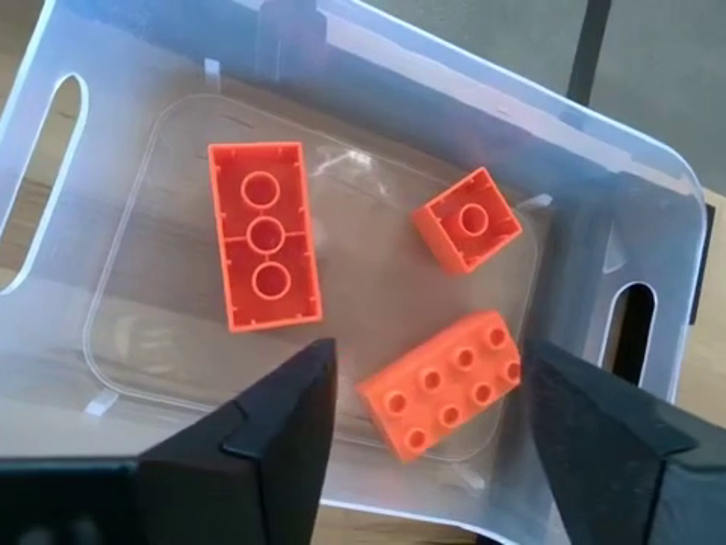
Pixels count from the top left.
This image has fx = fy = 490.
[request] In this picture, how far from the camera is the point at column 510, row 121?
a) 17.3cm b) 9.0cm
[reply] a)
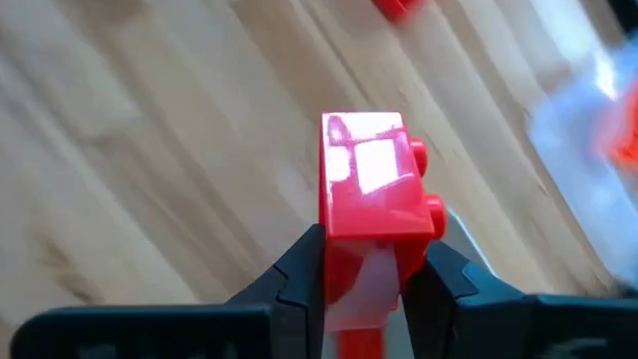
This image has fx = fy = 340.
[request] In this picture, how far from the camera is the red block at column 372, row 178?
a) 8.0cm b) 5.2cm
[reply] a)
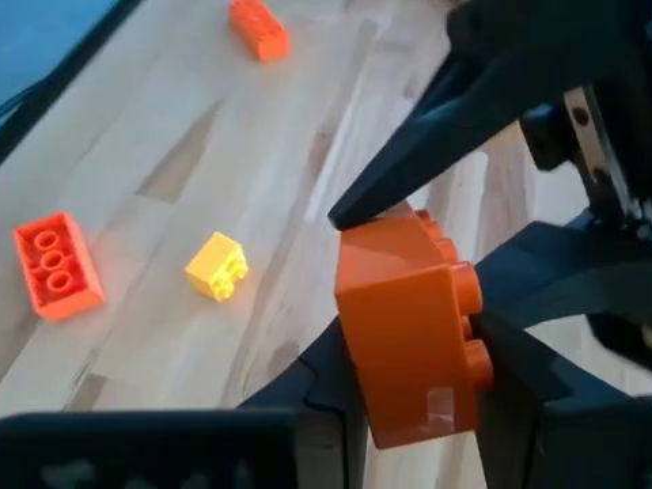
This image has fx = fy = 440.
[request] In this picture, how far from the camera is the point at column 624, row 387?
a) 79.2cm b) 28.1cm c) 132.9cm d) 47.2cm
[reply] b)
